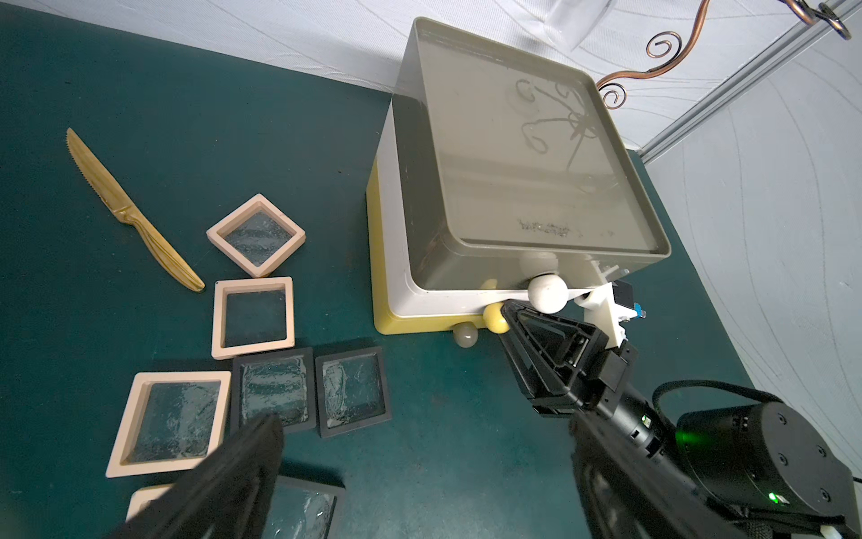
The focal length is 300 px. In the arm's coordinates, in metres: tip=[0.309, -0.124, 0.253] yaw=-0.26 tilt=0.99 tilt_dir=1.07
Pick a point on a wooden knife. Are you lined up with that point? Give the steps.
Wooden knife: at (135, 214)
Going straight down, the gripper lands at: (345, 432)
Offset right in the picture ≈ -0.230 m
Offset up in the picture ≈ 0.184 m
Picture right, in the arm's axes = (cos(yaw), sin(yaw)) = (cos(-0.26), sin(-0.26)) = (0.966, -0.257)
Picture up, in the arm's axes = (-sin(yaw), cos(yaw)) = (0.257, 0.966)
Move = offset right × picture right + offset up × picture up = -0.230 × (0.966, -0.257) + 0.184 × (0.257, 0.966) = (-0.175, 0.237) m
New position = tip + move = (0.309, -0.124) + (-0.175, 0.237) = (0.134, 0.113) m
Distance to move = √((-0.175)² + 0.237²) = 0.295 m
Lined up (within 0.02 m)? 0.295 ≥ 0.02, so no
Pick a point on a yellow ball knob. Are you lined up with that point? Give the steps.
Yellow ball knob: at (492, 317)
Going straight down, the gripper lands at: (345, 432)
Offset right in the picture ≈ 0.108 m
Offset up in the picture ≈ 0.086 m
Picture right, in the arm's axes = (cos(yaw), sin(yaw)) = (cos(-0.26), sin(-0.26)) = (0.966, -0.257)
Picture up, in the arm's axes = (-sin(yaw), cos(yaw)) = (0.257, 0.966)
Move = offset right × picture right + offset up × picture up = 0.108 × (0.966, -0.257) + 0.086 × (0.257, 0.966) = (0.126, 0.055) m
New position = tip + move = (0.309, -0.124) + (0.126, 0.055) = (0.435, -0.069) m
Distance to move = √(0.126² + 0.055²) = 0.137 m
Lined up (within 0.02 m)? 0.137 ≥ 0.02, so no
